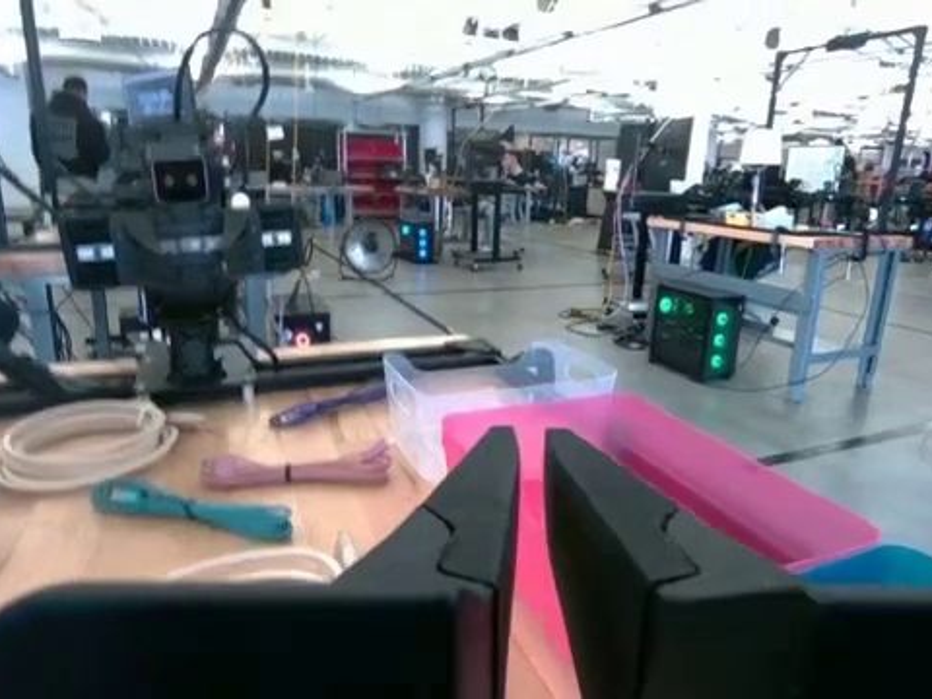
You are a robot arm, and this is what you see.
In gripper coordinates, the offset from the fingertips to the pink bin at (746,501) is 0.173 meters right, 0.192 meters down and 0.268 meters forward.
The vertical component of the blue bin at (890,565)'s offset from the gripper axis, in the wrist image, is 0.176 meters down.
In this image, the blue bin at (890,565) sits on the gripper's right.
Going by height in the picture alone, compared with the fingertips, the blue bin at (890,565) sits lower.
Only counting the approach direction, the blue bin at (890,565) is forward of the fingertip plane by 0.183 meters.
